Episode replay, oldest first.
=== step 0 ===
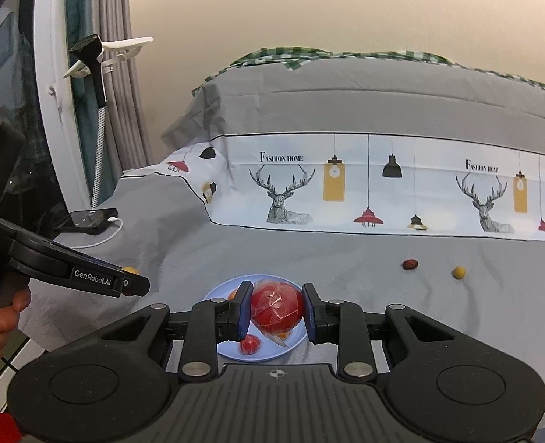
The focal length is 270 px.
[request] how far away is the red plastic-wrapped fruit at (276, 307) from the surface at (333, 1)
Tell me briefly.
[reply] 1.017 m
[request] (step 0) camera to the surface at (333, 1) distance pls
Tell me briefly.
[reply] 0.711 m, roughly.
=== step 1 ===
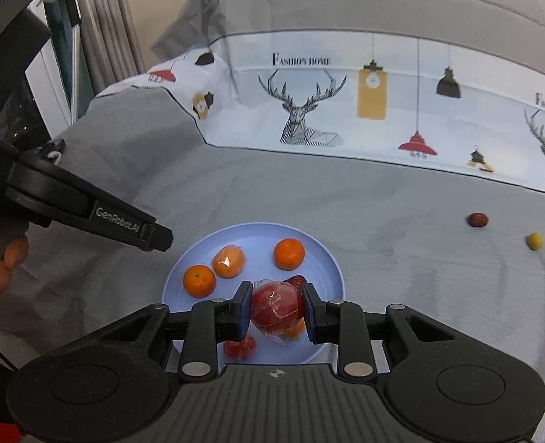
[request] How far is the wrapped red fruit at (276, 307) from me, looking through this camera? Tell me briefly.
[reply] Estimated at 0.120 m.
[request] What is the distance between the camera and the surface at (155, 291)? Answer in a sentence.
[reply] I'd estimate 0.317 m.
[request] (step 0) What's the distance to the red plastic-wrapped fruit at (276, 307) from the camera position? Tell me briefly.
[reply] Depth: 0.121 m.
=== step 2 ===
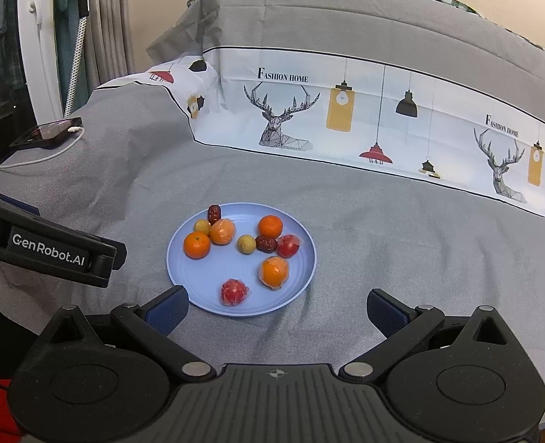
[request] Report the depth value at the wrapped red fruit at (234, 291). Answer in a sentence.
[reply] The wrapped red fruit at (234, 291) sits about 0.310 m away.
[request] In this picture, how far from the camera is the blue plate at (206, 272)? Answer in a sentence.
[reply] That's 0.355 m.
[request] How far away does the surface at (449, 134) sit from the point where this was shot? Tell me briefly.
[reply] Looks like 0.575 m.
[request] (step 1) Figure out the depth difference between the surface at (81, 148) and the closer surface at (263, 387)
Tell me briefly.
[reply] 0.265 m behind.
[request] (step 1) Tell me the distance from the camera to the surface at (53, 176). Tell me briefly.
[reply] 0.088 m from the camera.
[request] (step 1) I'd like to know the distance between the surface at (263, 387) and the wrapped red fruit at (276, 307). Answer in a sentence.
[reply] It comes to 0.069 m.
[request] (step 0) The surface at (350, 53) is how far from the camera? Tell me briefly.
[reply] Roughly 0.757 m from the viewpoint.
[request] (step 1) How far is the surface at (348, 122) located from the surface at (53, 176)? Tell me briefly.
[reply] About 0.537 m apart.
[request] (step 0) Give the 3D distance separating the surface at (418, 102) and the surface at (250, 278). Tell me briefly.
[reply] Straight line: 0.655 m.
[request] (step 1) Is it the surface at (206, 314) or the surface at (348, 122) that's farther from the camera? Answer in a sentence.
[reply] It would be the surface at (348, 122).
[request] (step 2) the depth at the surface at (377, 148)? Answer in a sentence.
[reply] Its depth is about 0.614 m.
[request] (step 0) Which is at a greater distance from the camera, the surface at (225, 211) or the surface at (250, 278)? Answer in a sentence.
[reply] That would be the surface at (225, 211).
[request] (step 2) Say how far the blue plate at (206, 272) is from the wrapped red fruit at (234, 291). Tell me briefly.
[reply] About 0.064 m apart.
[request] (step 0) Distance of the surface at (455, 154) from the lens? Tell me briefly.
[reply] Looks like 0.652 m.
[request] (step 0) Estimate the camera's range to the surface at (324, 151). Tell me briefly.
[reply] About 0.765 m.
